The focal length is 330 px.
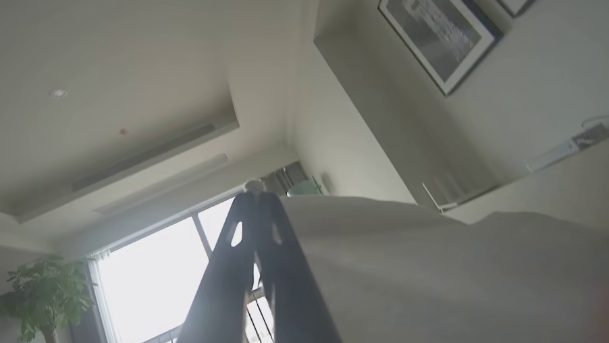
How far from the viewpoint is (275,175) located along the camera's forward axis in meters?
3.36

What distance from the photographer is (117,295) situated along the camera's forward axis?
2858 mm

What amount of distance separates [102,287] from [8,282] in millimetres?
772

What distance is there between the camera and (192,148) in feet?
9.03

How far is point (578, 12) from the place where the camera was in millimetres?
982

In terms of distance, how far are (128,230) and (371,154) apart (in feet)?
7.66

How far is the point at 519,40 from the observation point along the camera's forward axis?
1179 mm

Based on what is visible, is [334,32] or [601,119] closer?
[601,119]

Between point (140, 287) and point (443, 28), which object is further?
point (140, 287)

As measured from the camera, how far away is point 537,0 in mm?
1061

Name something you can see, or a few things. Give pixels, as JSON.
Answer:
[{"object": "pale cushion", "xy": [463, 308]}]

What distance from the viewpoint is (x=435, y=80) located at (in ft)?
5.22

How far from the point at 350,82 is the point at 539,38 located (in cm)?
96.2

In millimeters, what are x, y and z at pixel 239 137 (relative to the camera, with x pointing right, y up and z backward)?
(-594, 313, -2966)

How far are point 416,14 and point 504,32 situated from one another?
41.6 cm

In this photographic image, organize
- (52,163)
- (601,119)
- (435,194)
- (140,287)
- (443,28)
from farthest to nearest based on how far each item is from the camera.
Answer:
(140,287)
(52,163)
(435,194)
(443,28)
(601,119)

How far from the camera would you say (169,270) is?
9.822 ft

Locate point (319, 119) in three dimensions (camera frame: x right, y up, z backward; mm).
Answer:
(106, 387, -2453)
